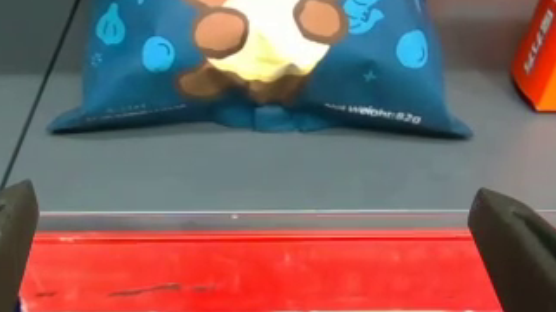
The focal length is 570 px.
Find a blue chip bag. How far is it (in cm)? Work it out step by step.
Pixel: (264, 32)
Opposite edges: (92, 18), (430, 22)
Size in pixels = sqrt((430 - 92)^2 + (22 - 18)^2) = 338 px
Actual size: about 15.2 cm
Distance = focal length * actual size / size in pixels = 570 * 15.2 / 338 = 25.6 cm
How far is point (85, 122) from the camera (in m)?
0.277
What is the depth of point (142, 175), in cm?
26.3
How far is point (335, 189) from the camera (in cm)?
25.3
